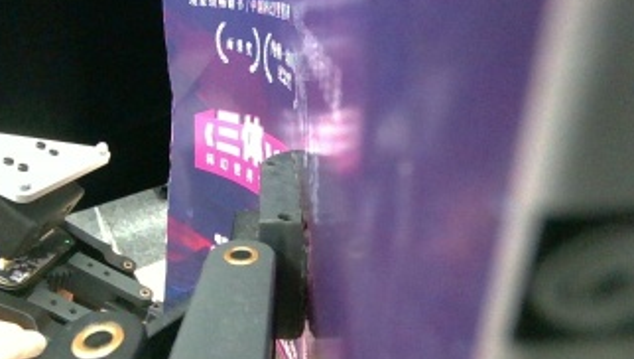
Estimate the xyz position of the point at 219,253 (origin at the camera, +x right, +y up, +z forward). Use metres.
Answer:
(-0.019, -0.014, 0.082)

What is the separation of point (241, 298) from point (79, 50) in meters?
1.24

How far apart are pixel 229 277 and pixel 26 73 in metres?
1.24

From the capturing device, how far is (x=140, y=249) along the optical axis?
134.1 cm

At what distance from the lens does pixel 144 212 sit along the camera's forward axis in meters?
1.51

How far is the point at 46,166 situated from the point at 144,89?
114.7cm

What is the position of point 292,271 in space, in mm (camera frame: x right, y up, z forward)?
(-6, -20, 97)

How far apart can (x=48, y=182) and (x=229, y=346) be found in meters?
0.18

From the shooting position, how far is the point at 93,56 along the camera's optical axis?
1.11 metres

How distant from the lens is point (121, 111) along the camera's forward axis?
1.24 metres

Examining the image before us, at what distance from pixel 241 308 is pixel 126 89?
4.281 ft

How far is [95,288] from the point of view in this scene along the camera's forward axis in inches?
9.19

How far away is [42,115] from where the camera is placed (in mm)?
1102

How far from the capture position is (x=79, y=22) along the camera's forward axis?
1043mm

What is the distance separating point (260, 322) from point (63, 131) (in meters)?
1.32

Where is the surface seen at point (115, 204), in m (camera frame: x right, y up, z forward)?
(-0.689, -0.085, 1.402)

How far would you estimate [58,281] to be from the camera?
218 millimetres

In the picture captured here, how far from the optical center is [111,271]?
0.24 m
